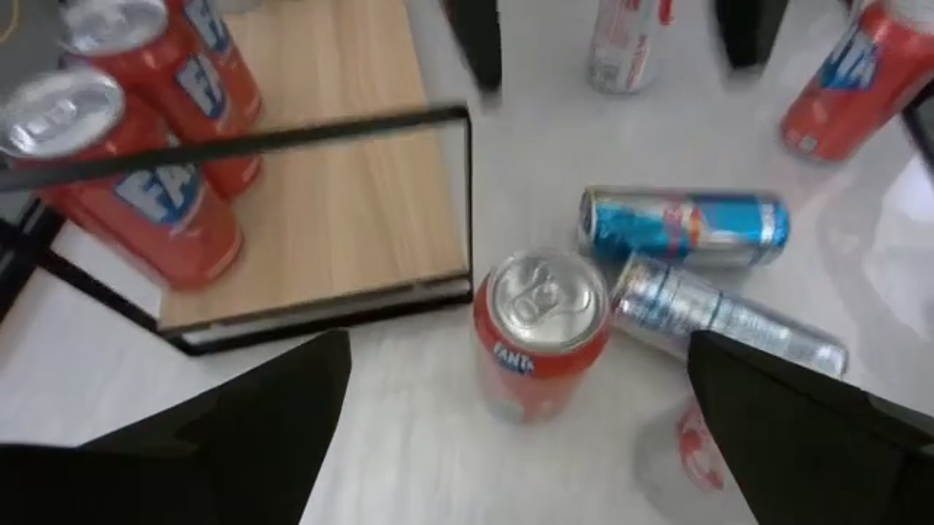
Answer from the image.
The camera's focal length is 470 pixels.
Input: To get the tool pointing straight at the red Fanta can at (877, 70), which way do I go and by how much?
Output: Lining up the fingers on the red Fanta can at (877, 70) means moving them 27.6 centimetres right and 7.4 centimetres up.
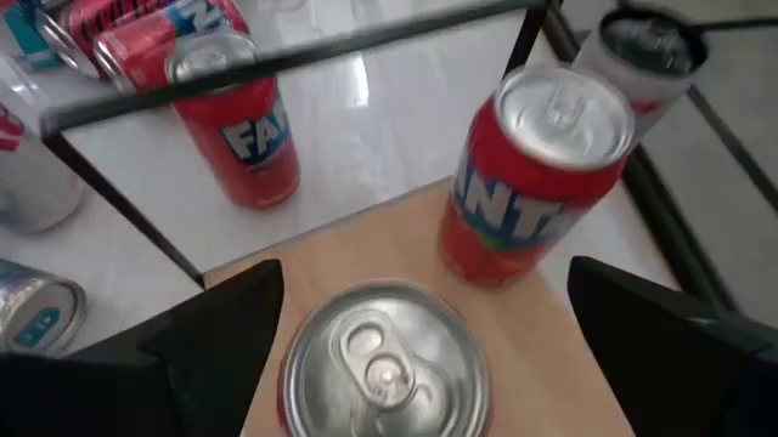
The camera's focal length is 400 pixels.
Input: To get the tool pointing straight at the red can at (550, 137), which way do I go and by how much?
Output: Lining up the fingers on the red can at (550, 137) means moving them 5.2 centimetres right and 3.1 centimetres up.
